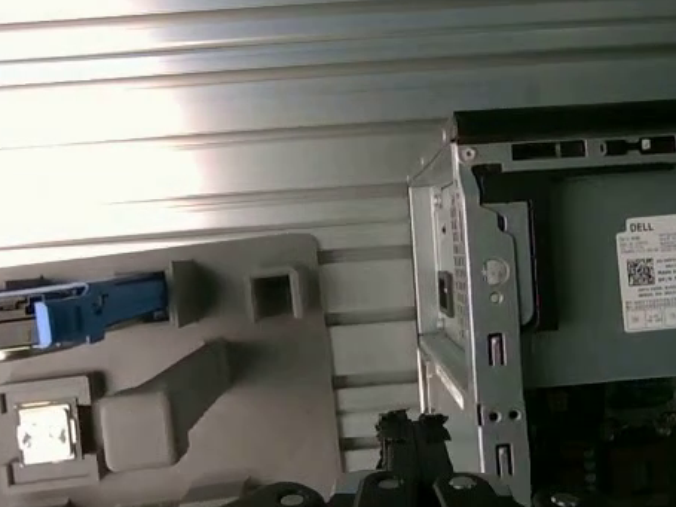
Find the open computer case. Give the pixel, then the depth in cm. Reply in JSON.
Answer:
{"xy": [467, 311], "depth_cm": 20.5}

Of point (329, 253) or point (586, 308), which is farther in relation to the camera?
point (329, 253)

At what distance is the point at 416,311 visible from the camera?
0.367 metres

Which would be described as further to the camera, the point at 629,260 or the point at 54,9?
the point at 54,9

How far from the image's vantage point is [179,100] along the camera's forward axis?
0.374m

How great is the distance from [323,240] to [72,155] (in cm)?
16.8

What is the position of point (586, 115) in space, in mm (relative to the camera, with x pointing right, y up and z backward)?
(88, 49, -202)

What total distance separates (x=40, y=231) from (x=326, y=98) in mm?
198

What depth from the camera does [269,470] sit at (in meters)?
0.372

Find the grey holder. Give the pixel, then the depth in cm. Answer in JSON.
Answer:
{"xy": [238, 388], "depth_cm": 37.1}

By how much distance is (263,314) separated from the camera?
0.349m

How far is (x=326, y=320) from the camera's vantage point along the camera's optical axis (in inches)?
14.76

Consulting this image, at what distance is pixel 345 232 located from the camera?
373 millimetres

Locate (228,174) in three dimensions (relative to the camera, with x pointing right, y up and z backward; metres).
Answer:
(-0.069, 0.050, -0.374)

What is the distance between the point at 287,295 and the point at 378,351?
0.068 m

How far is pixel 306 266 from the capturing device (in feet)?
1.213

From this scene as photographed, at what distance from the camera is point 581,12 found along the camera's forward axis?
36.5cm

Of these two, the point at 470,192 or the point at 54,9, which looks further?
the point at 54,9
